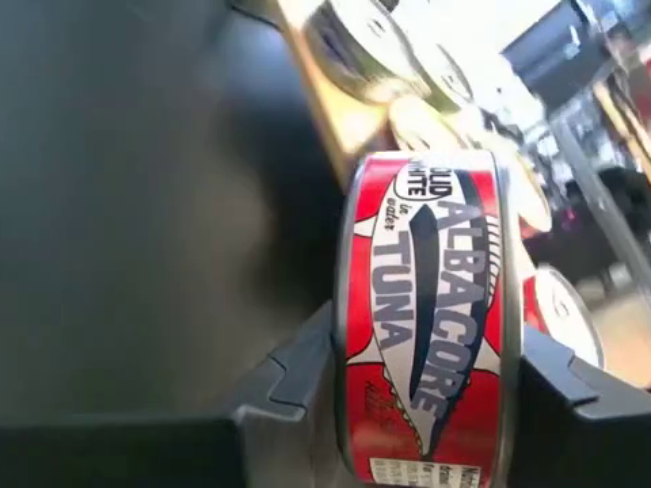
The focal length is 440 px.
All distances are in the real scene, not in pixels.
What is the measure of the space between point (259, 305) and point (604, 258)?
272.5 cm

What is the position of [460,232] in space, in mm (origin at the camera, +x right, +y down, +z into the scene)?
(25, -2, 78)

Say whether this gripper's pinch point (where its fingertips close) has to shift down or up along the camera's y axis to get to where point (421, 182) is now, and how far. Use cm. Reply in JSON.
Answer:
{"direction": "up", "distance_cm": 3.1}

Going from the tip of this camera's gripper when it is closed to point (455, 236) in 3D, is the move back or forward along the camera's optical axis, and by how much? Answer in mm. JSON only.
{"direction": "back", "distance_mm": 30}

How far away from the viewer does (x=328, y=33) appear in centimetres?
28.7

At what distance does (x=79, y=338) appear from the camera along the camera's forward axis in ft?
0.58

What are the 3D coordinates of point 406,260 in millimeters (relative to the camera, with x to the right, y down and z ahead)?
(15, 3, 78)

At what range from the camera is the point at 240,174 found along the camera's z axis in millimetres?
271

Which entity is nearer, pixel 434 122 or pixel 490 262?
pixel 490 262

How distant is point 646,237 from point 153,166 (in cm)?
323.5

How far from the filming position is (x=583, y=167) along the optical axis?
271.3 centimetres

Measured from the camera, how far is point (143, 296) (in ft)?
0.65

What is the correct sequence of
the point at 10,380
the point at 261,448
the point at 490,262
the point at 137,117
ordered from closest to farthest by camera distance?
the point at 261,448, the point at 490,262, the point at 10,380, the point at 137,117

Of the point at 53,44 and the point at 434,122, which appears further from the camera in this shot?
the point at 434,122

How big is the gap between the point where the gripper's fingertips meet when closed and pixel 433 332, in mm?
34

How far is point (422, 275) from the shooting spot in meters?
0.08

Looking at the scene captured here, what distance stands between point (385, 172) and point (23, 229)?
0.523 ft

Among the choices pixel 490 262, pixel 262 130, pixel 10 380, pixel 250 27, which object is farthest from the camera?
pixel 250 27

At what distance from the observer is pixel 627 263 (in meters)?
2.41

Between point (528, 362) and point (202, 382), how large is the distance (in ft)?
0.52

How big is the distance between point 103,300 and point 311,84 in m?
0.18

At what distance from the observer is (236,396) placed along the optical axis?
0.215ft

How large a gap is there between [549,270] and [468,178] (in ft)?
0.88

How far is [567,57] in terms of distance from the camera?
114.22 inches

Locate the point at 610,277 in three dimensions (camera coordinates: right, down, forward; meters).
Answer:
(1.734, 0.202, 2.492)

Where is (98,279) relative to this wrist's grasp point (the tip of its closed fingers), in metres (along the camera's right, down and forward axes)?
(-0.115, -0.004, 0.084)

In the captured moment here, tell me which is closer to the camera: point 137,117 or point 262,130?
point 137,117
